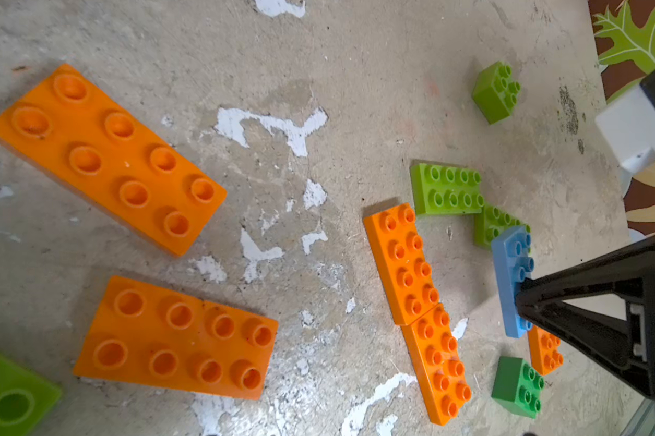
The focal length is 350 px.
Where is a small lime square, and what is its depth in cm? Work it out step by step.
Position in the image: (496, 92)
Opposite edges: (484, 70), (510, 116)
Apparent span = √((510 - 484)² + (116 - 70)²) = 53 px
Real span ≈ 4.2 cm
Distance from the camera = focal length · real span / apparent span = 350 · 4.2 / 53 = 27.7 cm
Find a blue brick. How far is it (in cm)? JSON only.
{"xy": [513, 275], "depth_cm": 22.6}
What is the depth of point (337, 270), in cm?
18.9
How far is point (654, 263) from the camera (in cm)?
15.8
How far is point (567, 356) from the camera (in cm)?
35.2
